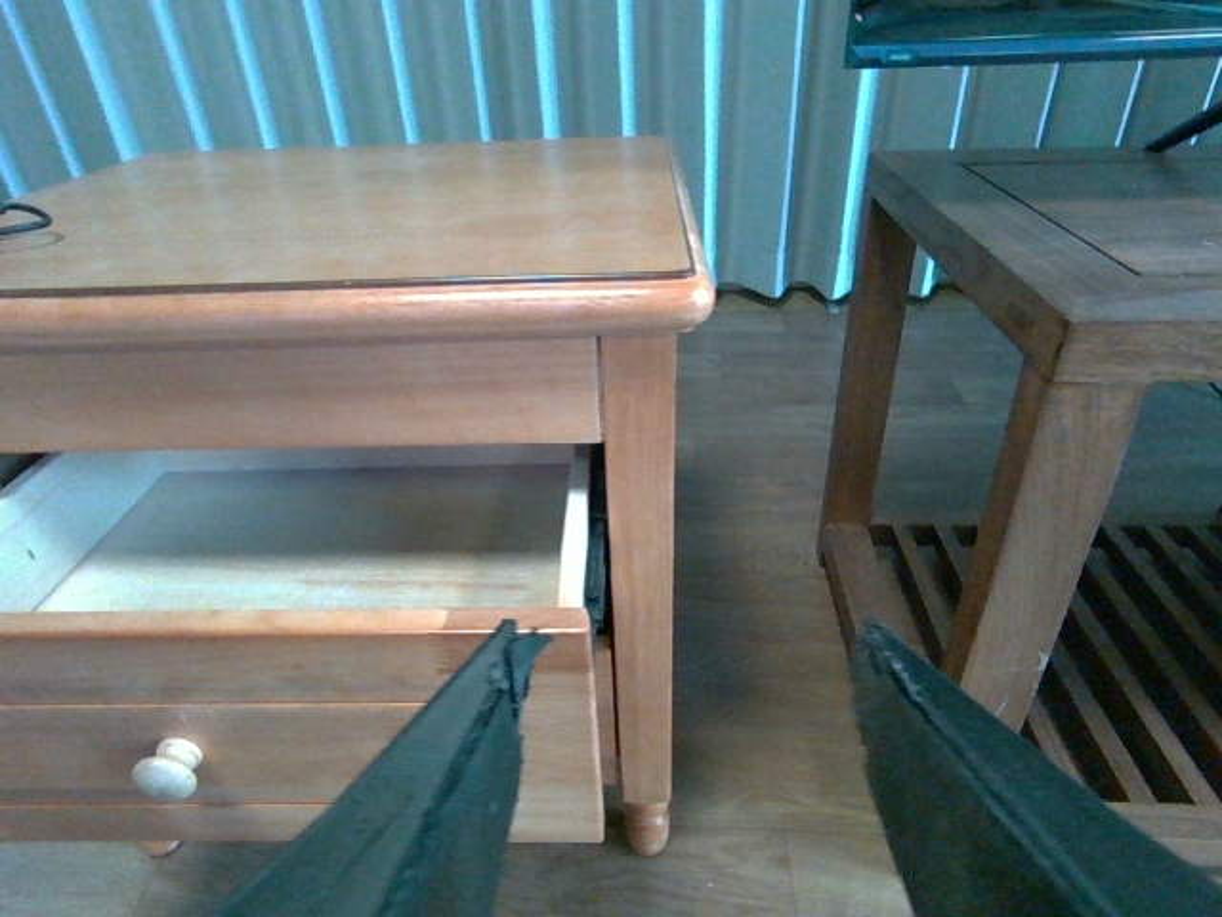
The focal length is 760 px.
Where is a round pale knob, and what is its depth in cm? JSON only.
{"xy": [163, 774], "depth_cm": 31.6}
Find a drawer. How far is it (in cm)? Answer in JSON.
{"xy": [375, 564], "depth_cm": 48.4}
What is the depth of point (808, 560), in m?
0.927
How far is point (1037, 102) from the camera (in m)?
1.392
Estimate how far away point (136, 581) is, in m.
0.480
